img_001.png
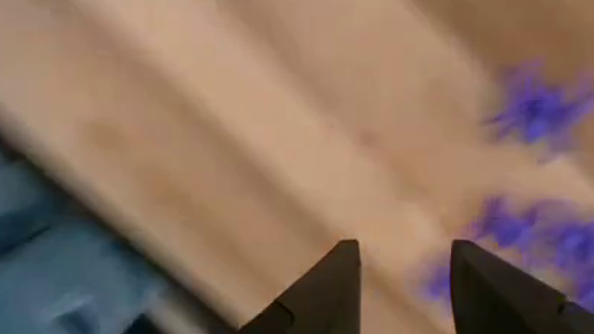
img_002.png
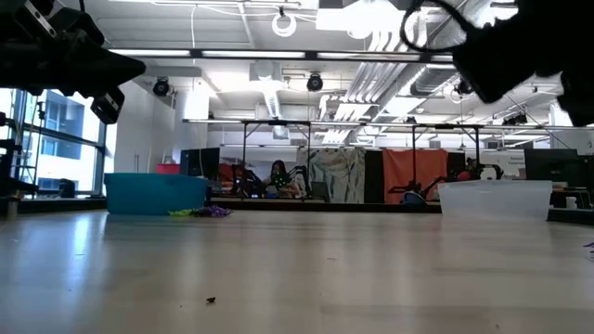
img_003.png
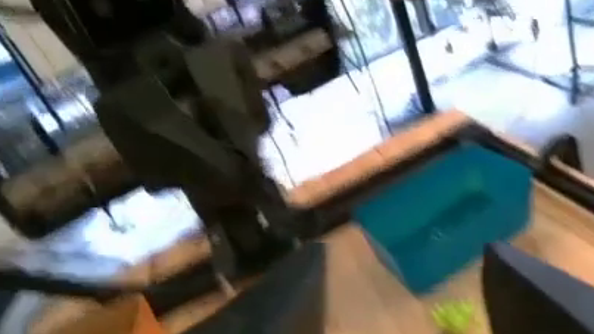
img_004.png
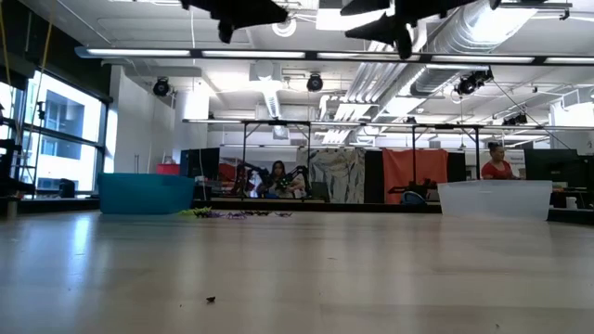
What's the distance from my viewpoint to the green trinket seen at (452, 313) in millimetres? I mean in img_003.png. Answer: 456 mm.
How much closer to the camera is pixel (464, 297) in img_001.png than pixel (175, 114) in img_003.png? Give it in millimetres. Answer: 123 mm.
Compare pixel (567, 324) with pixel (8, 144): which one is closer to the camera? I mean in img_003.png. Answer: Pixel (567, 324).
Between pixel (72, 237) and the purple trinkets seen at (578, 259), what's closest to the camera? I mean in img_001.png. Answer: The purple trinkets seen at (578, 259).
